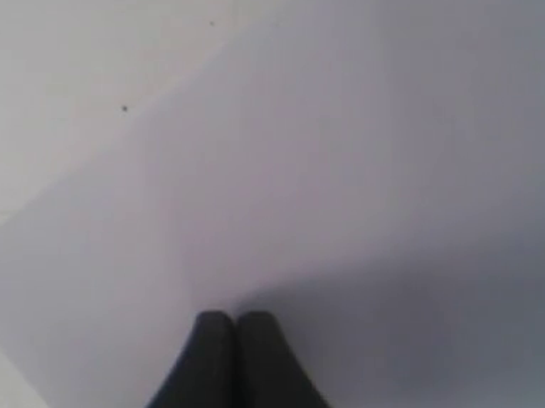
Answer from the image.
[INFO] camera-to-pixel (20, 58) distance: 4.4 in
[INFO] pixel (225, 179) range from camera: 4.6 in
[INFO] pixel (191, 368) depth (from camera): 3.7 in
